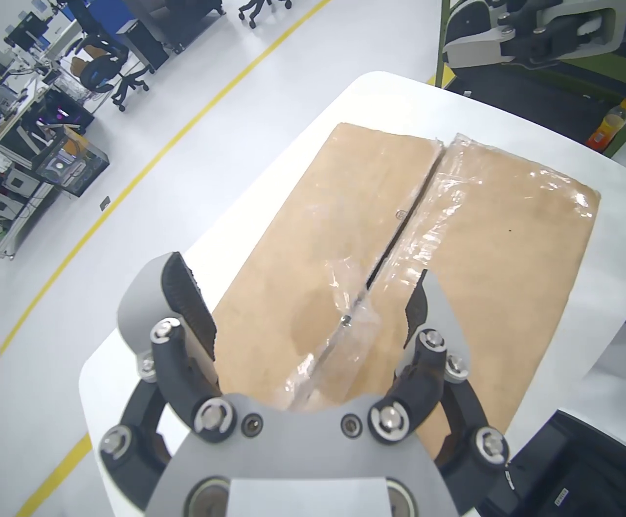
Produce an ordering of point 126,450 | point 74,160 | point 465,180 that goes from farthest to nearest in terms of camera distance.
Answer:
point 74,160, point 465,180, point 126,450

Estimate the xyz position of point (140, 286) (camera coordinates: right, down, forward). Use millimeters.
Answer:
(-62, 9, 85)

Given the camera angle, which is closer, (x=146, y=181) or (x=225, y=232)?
(x=225, y=232)

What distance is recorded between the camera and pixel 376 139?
0.24m

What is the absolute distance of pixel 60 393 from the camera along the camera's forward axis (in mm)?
1384

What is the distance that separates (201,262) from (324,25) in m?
2.69

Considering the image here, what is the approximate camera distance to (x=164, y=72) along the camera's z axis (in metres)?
2.76

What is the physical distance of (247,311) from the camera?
22.4 cm

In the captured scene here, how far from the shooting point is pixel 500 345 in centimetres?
15.1

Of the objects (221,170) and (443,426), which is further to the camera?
(221,170)

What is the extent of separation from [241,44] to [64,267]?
2.79m

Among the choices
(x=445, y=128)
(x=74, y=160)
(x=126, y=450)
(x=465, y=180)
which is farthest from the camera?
(x=74, y=160)

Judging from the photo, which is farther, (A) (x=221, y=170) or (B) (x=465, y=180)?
(A) (x=221, y=170)

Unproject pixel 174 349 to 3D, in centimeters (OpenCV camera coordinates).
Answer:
(-4.2, 2.8, 7.3)

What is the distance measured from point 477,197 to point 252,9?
3782 mm

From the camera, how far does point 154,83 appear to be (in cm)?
272.0

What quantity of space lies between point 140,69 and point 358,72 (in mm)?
3005

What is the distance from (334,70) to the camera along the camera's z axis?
1.68m

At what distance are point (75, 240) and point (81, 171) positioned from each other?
0.72 metres

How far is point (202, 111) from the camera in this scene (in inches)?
80.64

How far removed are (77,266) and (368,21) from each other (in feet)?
10.40

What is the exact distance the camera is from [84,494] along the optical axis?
42.11 inches

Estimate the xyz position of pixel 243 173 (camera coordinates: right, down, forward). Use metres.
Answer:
(-0.405, -0.577, 1.528)
